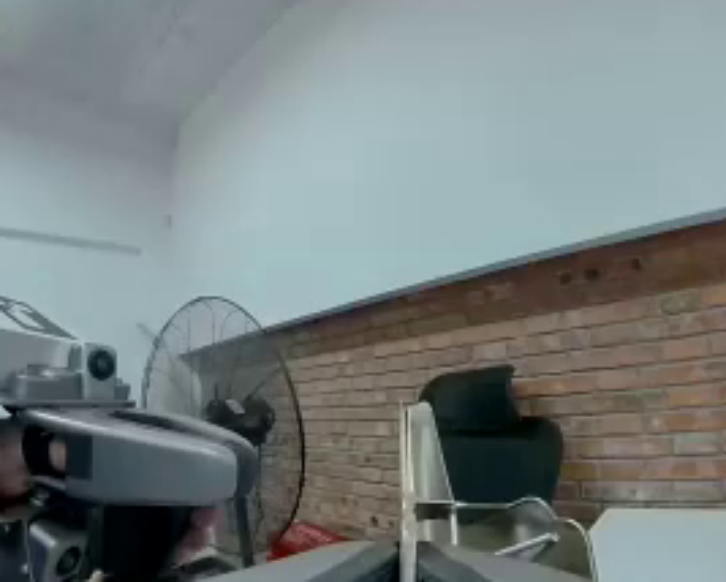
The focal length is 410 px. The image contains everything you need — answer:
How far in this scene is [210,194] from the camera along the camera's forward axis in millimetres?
2525

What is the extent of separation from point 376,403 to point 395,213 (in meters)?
0.72

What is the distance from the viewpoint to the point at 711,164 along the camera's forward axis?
0.74 meters

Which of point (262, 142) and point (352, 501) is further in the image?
point (262, 142)

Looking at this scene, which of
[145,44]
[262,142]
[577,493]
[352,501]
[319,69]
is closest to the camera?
[577,493]

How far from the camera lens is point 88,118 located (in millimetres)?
2787

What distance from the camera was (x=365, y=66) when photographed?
5.266ft

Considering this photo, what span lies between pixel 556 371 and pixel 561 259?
1.056 ft

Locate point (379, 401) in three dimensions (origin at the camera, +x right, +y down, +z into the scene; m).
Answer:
(0.060, 0.424, 1.544)

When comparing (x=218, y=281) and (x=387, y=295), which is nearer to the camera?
(x=387, y=295)

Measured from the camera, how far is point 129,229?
2818 millimetres

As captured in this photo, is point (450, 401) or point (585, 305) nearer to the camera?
point (585, 305)

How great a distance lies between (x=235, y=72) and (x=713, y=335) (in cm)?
284.8

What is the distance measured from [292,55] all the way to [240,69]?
24.58 inches

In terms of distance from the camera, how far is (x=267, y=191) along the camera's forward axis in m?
2.02

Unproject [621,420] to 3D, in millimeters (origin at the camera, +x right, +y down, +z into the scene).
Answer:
(676, 325, 919)

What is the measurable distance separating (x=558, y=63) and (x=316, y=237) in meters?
1.07

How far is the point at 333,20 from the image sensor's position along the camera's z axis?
1.82 meters

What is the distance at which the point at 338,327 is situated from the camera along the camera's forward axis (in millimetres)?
1749

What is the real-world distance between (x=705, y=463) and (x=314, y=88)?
2.03 metres

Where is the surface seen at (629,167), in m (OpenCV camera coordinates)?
(0.634, -0.317, 0.876)

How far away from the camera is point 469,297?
131.3cm

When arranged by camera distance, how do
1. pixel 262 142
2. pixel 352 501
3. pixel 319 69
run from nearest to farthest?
pixel 352 501 < pixel 319 69 < pixel 262 142
